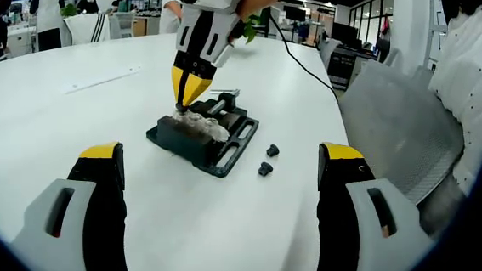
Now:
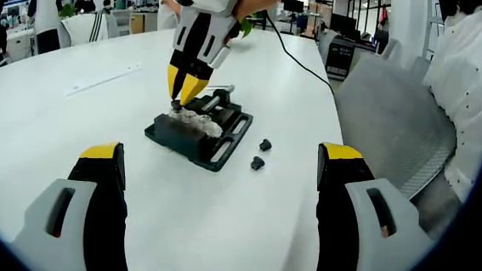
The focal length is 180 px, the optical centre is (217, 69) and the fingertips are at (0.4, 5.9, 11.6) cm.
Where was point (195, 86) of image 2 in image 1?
[199, 86]
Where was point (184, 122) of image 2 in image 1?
[188, 125]
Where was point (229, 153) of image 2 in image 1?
[235, 158]
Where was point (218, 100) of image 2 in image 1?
[224, 104]
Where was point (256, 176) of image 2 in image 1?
[262, 182]
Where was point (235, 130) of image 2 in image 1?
[240, 135]
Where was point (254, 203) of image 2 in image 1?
[261, 210]
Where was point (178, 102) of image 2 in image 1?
[182, 103]
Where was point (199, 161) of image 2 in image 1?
[204, 166]
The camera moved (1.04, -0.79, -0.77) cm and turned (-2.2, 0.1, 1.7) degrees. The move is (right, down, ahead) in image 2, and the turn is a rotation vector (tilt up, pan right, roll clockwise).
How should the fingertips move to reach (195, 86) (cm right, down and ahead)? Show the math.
Same point in image 1: (199, 86)
Lens distortion: small
Corrected for the turn = (199, 86) rotated by (2.2, -0.1, -1.7) degrees = (199, 80)
Parallax in y = 80 - 86 = -6 px, too small to triangulate
Depth by eye ≈ 22.3 cm
Right of the camera = (x - centre x) · depth / focal length = (195 - 217) · 22.3 / 180 = -2.7 cm
Down from the camera = (y - centre y) · depth / focal length = (86 - 69) · 22.3 / 180 = 2.1 cm
Offset = (right, down, depth) - fingertips = (-2.7, 2.1, 22.3) - (0.4, 5.9, 11.6) = (-3.1, -3.8, 10.7) cm
Between the fingers? no
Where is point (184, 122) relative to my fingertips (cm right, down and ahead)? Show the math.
Same point in image 1: (188, 125)
Lens distortion: small
Corrected for the turn = (188, 125) rotated by (2.2, -0.1, -1.7) degrees = (190, 118)
Parallax in x = 190 - 184 = 6 px, too small to triangulate
Depth by eye ≈ 24.0 cm
Right of the camera ≈ -4.7 cm
Down from the camera ≈ 7.5 cm
Offset = (right, down, depth) - fingertips = (-4.7, 7.5, 24.0) - (0.4, 5.9, 11.6) = (-5.1, 1.6, 12.4) cm
Between the fingers? no
